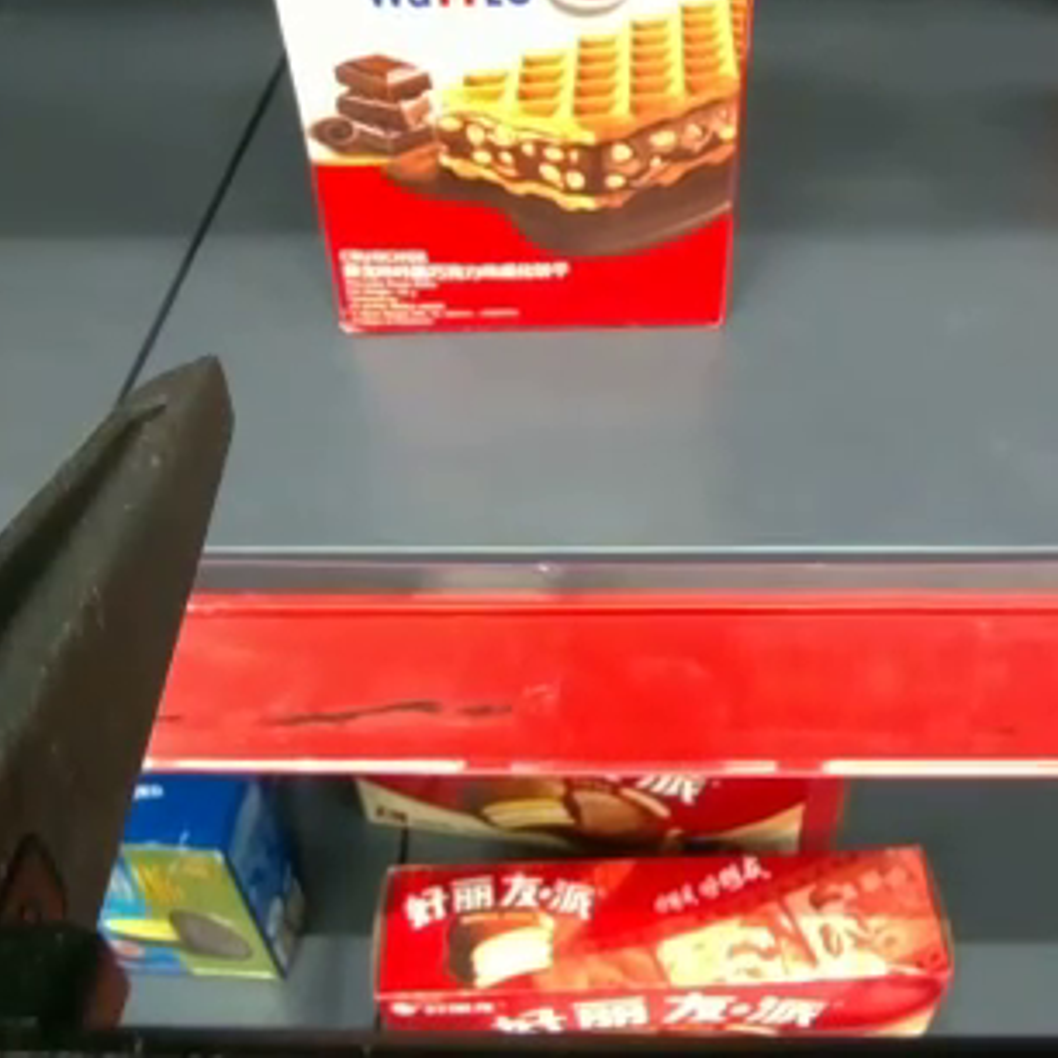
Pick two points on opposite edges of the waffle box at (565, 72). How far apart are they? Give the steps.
Real size ≈ 10.0 cm
Endpoints: (292, 72), (741, 72)
Apparent size = 741 - 292 = 449 px
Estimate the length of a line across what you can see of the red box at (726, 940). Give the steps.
Real size ≈ 25.1 cm
Endpoints: (378, 940), (945, 940)
Apparent size = 945 - 378 = 567 px
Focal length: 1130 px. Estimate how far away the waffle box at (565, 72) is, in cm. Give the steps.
Depth = focal length · real size / apparent size = 1130 · 10.0 / 449 = 25.2 cm
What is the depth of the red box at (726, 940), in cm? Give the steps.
Depth = focal length · real size / apparent size = 1130 · 25.1 / 567 = 50.0 cm
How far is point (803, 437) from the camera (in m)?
0.260
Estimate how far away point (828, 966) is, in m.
0.485
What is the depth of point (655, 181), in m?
0.267
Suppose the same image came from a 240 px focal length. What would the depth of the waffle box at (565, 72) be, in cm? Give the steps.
Depth = focal length · real size / apparent size = 240 · 10.0 / 449 = 5.3 cm
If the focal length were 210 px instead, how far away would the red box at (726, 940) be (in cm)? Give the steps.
Depth = focal length · real size / apparent size = 210 · 25.1 / 567 = 9.3 cm
